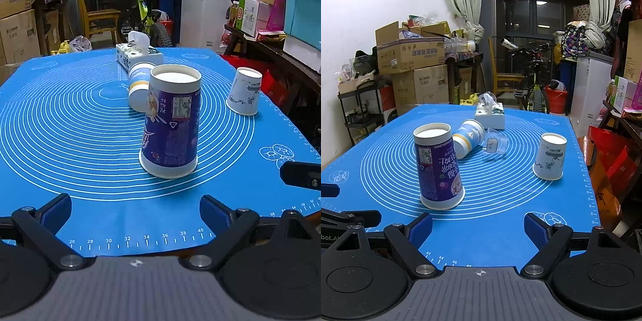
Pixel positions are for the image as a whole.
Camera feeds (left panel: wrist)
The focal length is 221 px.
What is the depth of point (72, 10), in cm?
186.3
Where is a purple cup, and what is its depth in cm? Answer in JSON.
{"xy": [170, 126], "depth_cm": 23.2}
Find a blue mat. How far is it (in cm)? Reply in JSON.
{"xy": [33, 143], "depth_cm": 33.0}
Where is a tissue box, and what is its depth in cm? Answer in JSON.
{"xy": [136, 53], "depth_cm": 50.3}
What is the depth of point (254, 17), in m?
0.883
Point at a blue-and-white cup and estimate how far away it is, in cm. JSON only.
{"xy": [139, 84], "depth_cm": 36.6}
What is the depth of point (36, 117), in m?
0.389
